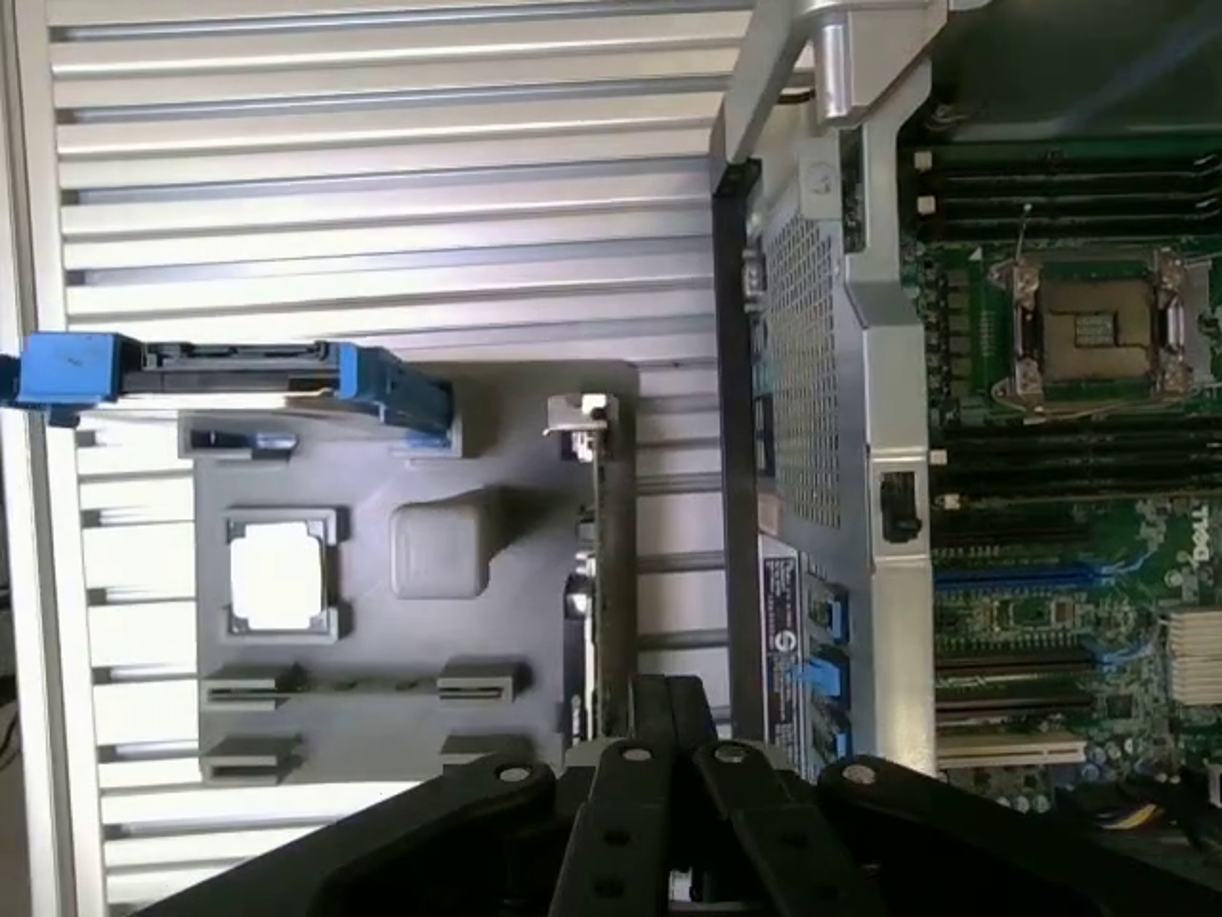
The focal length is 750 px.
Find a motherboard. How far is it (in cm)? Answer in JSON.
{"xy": [1062, 262], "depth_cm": 35.5}
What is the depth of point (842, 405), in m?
0.227
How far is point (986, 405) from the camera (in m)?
0.356
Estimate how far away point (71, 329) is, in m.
0.376
